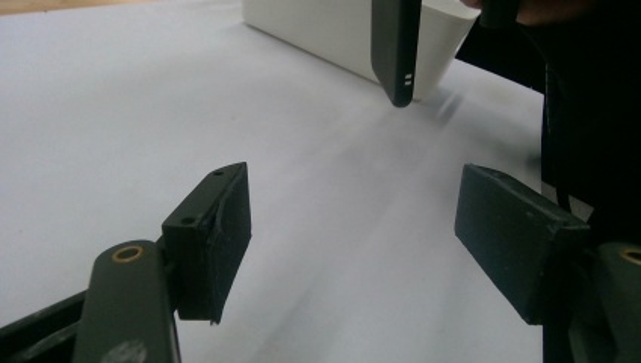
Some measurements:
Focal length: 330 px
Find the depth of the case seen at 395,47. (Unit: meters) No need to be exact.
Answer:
approximately 0.19 m
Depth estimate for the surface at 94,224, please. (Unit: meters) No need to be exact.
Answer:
approximately 0.17 m
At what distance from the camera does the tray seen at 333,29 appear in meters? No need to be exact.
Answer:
approximately 0.37 m
